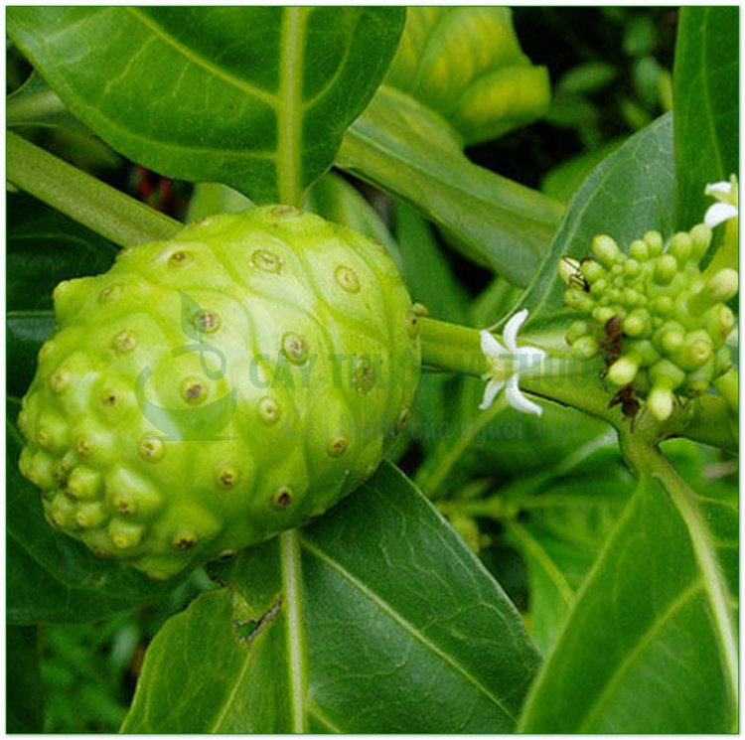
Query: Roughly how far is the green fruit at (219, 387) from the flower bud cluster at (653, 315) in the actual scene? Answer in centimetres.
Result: 7.5 cm.
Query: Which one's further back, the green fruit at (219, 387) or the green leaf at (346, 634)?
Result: The green leaf.
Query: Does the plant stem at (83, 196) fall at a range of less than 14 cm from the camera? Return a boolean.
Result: False
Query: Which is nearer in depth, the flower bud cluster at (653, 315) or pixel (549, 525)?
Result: The flower bud cluster at (653, 315).
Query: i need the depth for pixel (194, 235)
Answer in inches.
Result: 11.7 in.
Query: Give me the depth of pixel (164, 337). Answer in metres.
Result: 0.284 m.
